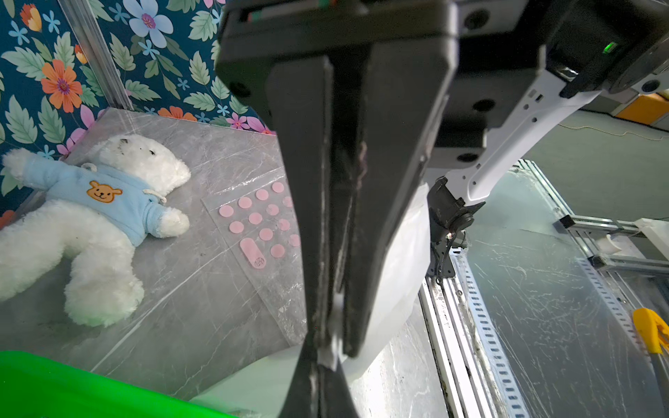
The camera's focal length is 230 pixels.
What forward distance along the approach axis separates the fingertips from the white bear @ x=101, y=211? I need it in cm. Moving straight along its axis, the tool tip reaches the level of the white bear @ x=101, y=211 after 23.3 cm.
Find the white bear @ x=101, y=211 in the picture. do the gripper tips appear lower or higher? The gripper tips are lower in the picture.
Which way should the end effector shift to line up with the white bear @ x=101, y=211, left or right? For alignment with the white bear @ x=101, y=211, the direction of travel is left.
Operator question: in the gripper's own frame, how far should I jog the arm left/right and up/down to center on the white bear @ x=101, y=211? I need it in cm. Aligning the claw with the white bear @ x=101, y=211 in the gripper's own frame takes 31.5 cm left and 6.3 cm down.
